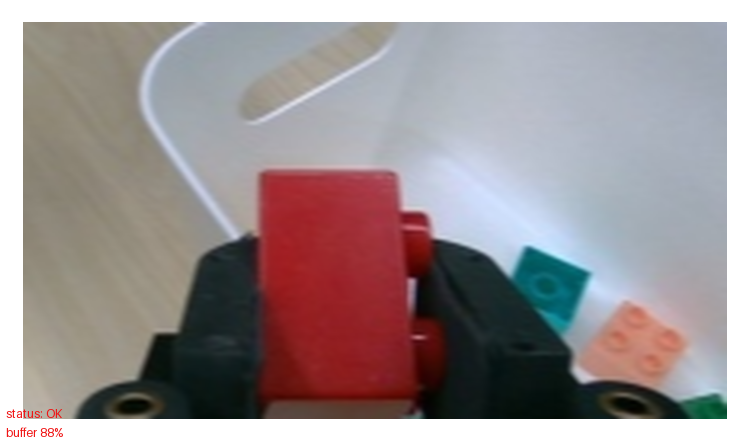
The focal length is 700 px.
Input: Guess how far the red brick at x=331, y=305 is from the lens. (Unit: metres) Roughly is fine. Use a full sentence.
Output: The distance between the camera and the red brick at x=331, y=305 comes out to 0.09 m.
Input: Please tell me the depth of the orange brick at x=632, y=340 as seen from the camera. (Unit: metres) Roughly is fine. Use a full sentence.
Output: Relative to the camera, the orange brick at x=632, y=340 sits at a depth of 0.32 m.
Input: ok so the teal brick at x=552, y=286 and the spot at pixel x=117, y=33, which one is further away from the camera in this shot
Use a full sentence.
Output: Of the two, the teal brick at x=552, y=286 and the spot at pixel x=117, y=33, the farther is the spot at pixel x=117, y=33.
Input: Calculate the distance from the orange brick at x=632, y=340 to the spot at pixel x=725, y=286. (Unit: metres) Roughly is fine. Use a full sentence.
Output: In the real scene, the orange brick at x=632, y=340 and the spot at pixel x=725, y=286 are separated by 0.04 m, point to point.
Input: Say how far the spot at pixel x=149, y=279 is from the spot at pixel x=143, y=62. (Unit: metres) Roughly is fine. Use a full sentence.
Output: In the real scene, the spot at pixel x=149, y=279 and the spot at pixel x=143, y=62 are separated by 0.17 m, point to point.
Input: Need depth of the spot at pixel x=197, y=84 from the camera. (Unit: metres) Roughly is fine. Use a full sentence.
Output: The scene depth at the spot at pixel x=197, y=84 is 0.25 m.
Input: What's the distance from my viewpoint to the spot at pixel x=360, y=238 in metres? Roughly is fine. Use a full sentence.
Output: The spot at pixel x=360, y=238 is at a depth of 0.10 m.
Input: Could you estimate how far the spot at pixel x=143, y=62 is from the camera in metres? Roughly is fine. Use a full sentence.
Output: The camera is separated from the spot at pixel x=143, y=62 by 0.44 m.
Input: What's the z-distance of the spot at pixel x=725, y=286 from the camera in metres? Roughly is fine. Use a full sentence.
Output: The distance between the camera and the spot at pixel x=725, y=286 comes out to 0.31 m.
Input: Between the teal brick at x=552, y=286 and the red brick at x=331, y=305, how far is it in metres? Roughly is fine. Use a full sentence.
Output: A string stretched from the red brick at x=331, y=305 to the teal brick at x=552, y=286 would measure 0.26 m.
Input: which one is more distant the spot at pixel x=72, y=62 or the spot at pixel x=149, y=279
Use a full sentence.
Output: As for the spot at pixel x=72, y=62 and the spot at pixel x=149, y=279, the farther away is the spot at pixel x=72, y=62.
